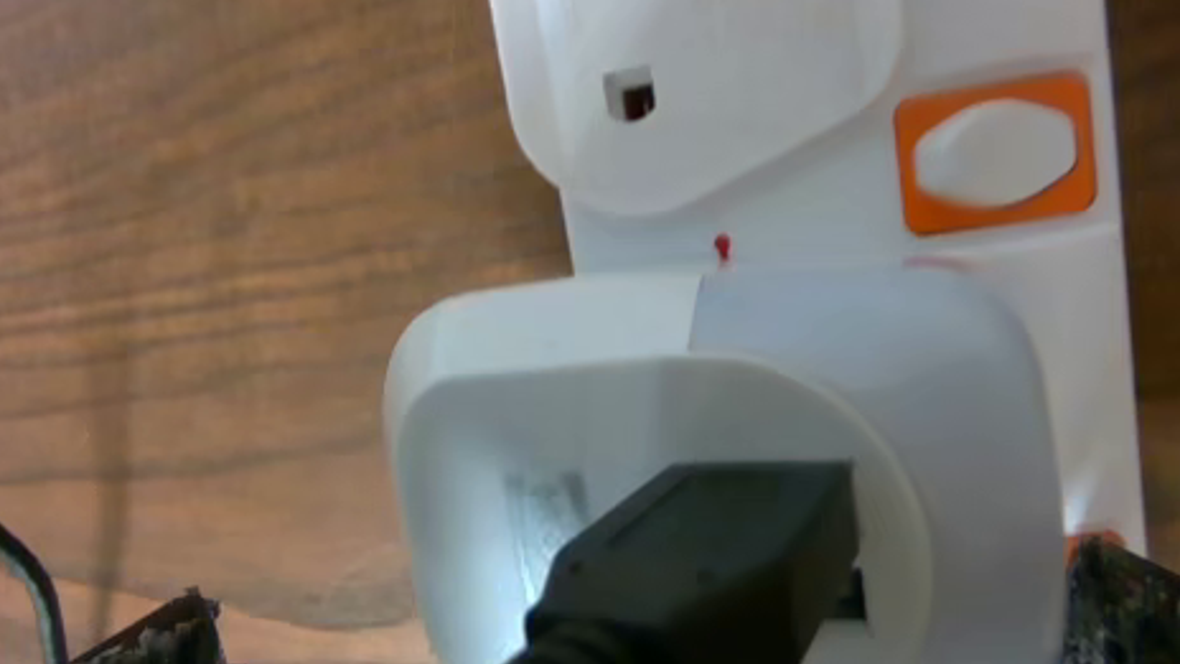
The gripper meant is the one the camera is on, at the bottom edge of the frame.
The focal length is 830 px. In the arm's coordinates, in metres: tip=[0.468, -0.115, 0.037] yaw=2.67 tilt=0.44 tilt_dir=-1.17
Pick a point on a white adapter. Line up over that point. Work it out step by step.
White adapter: pixel (804, 59)
Spot straight below the gripper: (704, 507)
Offset right in the image ≈ 0.018 m
Offset up in the image ≈ 0.066 m
Image right, in the arm's axes = (cos(yaw), sin(yaw)) = (cos(2.67), sin(2.67)) = (-0.891, 0.454)
Image up, in the arm's axes = (-sin(yaw), cos(yaw)) = (-0.454, -0.891)
Move = offset right × image right + offset up × image up = 0.018 × (-0.891, 0.454) + 0.066 × (-0.454, -0.891) = (-0.046, -0.051) m
Target = tip + move = (0.468, -0.115) + (-0.046, -0.051) = (0.422, -0.166) m
Distance to move = √((-0.046)² + (-0.051)²) = 0.069 m
Lined up already (within 0.02 m)? 0.069 ≥ 0.02, so no
